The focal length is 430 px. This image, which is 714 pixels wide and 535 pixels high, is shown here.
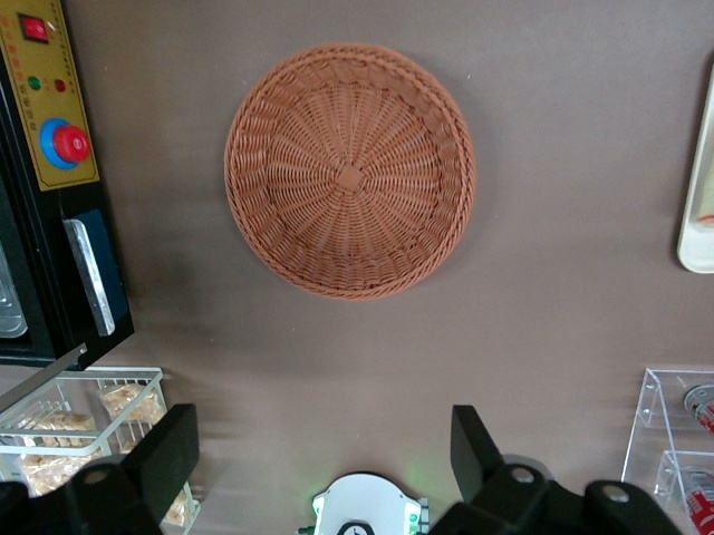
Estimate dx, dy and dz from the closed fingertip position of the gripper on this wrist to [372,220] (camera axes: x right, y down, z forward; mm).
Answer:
(28, -120, 388)

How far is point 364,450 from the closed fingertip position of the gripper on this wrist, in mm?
601

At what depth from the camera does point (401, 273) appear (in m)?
0.538

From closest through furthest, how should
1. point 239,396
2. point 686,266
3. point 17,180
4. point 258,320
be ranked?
1. point 17,180
2. point 686,266
3. point 258,320
4. point 239,396

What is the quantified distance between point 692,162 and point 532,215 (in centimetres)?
17.9

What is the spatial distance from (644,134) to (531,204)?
0.458 ft

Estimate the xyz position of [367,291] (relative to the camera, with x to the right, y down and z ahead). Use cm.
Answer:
(1.0, 2.2, 54.3)

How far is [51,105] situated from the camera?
1.632 ft

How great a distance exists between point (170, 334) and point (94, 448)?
18.1 cm

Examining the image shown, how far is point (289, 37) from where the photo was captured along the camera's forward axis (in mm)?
497

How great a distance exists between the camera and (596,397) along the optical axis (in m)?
0.619

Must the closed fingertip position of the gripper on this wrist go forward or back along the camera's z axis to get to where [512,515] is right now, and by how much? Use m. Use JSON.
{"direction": "back", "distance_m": 0.074}

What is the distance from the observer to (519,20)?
0.461m

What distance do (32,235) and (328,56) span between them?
0.382 m

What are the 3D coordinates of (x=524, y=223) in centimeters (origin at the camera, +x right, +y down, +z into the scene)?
(20.6, -6.3, 54.1)

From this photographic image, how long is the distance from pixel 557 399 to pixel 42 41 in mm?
796

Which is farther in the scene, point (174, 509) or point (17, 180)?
point (174, 509)

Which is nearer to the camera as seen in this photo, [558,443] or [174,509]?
[558,443]

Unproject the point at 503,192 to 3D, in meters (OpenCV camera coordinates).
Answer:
(0.176, -0.100, 0.529)

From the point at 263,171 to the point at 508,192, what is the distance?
304 millimetres

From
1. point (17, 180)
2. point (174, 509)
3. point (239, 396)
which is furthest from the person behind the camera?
point (174, 509)

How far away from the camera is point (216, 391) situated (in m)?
0.709

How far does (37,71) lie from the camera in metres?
0.477

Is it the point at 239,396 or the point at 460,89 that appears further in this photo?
the point at 239,396

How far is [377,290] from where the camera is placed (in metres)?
0.538

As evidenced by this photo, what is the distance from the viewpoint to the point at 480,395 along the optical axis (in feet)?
2.112

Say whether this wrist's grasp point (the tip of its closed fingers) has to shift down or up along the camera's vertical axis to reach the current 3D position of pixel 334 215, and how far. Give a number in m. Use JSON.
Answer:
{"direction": "up", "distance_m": 0.127}
